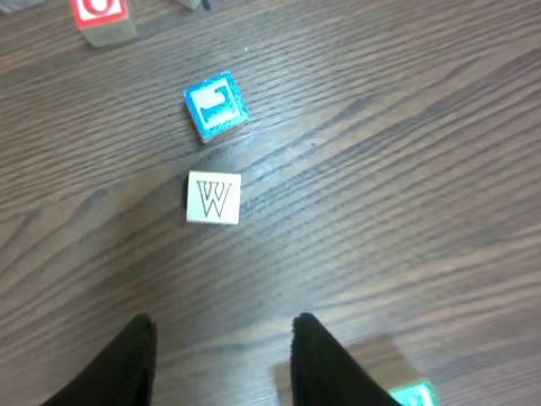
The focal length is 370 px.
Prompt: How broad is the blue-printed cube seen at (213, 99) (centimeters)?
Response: About 3.0 cm.

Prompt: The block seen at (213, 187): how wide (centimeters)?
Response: Probably around 3.0 cm.

